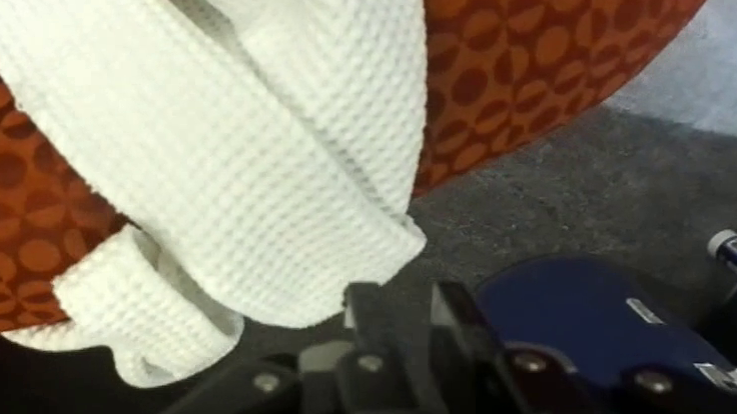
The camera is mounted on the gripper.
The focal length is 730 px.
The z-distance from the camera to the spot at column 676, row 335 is 118 cm.
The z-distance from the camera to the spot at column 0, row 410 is 144 cm.
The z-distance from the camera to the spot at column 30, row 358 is 139 cm.
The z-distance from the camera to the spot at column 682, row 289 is 162 cm.
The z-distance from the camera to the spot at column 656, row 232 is 153 cm.
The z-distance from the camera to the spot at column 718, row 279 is 162 cm.
